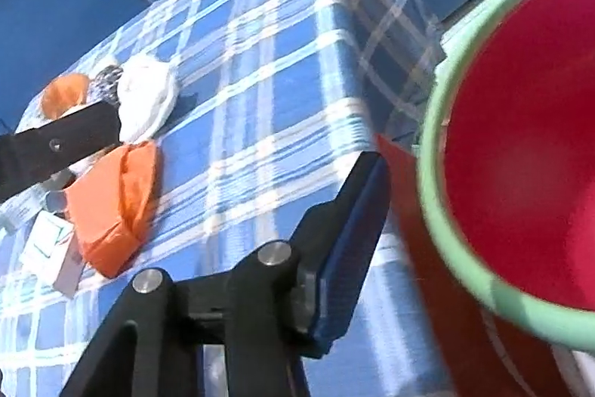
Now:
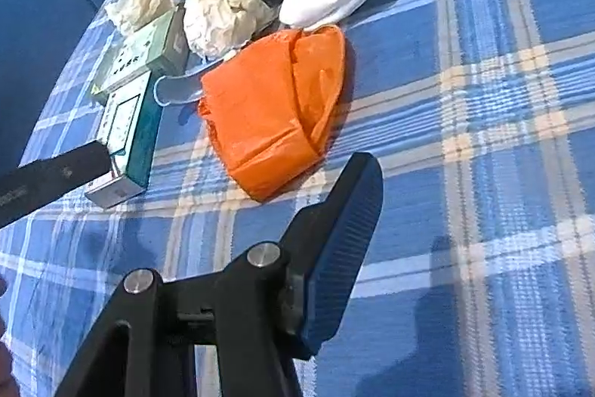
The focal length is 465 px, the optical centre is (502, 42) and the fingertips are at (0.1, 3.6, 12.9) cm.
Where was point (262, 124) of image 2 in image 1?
[101, 221]
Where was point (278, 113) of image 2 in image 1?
[110, 212]
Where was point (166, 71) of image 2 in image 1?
[51, 188]
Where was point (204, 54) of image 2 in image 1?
[73, 171]
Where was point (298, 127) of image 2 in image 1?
[121, 222]
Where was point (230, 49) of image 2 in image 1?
[88, 165]
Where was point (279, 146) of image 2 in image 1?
[111, 238]
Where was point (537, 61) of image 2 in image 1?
[267, 149]
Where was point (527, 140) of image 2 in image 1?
[251, 215]
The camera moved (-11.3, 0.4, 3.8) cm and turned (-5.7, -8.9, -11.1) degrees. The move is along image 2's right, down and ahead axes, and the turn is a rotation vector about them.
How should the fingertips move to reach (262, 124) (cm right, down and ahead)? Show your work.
In image 1: (101, 221)
Lens distortion: too large to triangulate
Depth by eye ≈ 18.4 cm
Right of the camera ≈ -10.7 cm
Down from the camera ≈ 3.6 cm
Offset = (right, down, depth) - fingertips = (-10.7, 3.6, 18.4) - (0.1, 3.6, 12.9) = (-10.8, 0.0, 5.5) cm
Is that point where the fingertips would close? no
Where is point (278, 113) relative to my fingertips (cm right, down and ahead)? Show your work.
In image 1: (110, 212)
Lens distortion: too large to triangulate
Depth by eye ≈ 18.9 cm
Right of the camera ≈ -10.1 cm
Down from the camera ≈ 3.2 cm
Offset = (right, down, depth) - fingertips = (-10.1, 3.2, 18.9) - (0.1, 3.6, 12.9) = (-10.2, -0.4, 6.0) cm
Is that point where the fingertips would close? no
